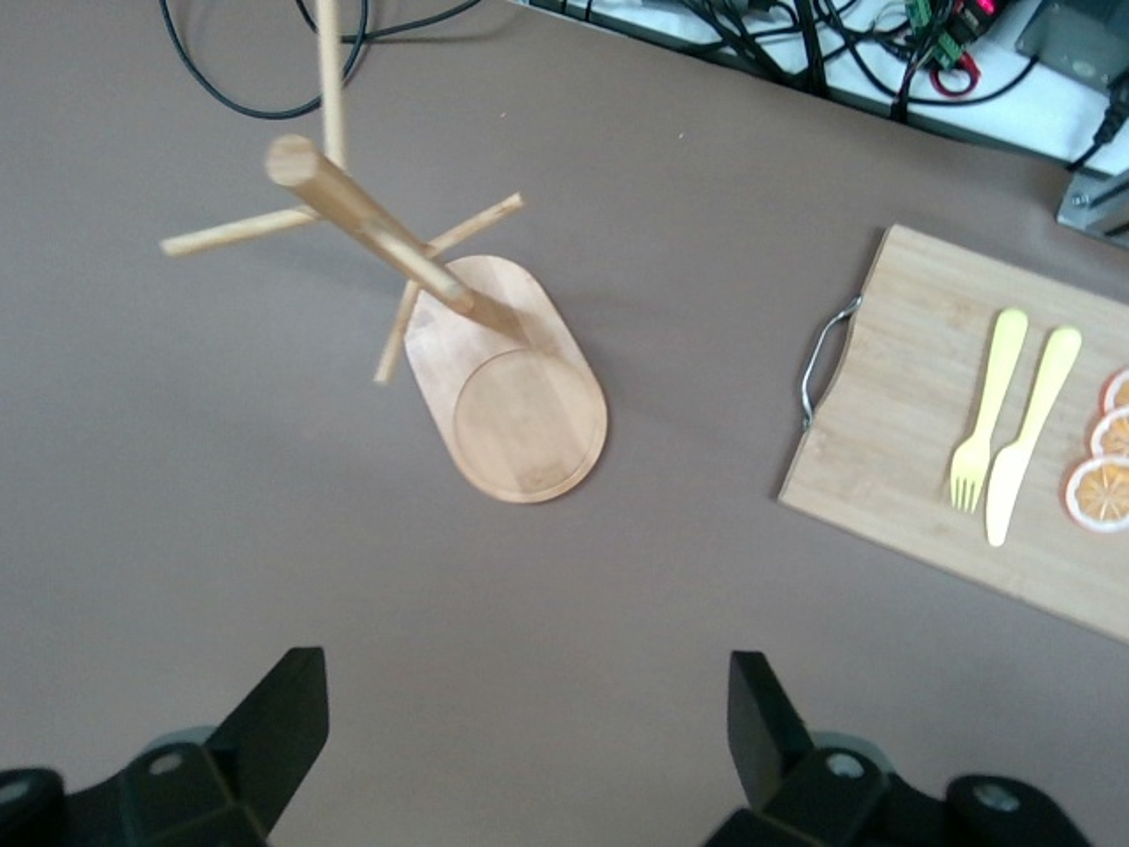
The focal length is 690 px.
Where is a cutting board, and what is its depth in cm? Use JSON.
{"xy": [895, 410], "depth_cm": 53.4}
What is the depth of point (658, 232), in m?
0.576
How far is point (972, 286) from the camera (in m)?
0.532
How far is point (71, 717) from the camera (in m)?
0.619
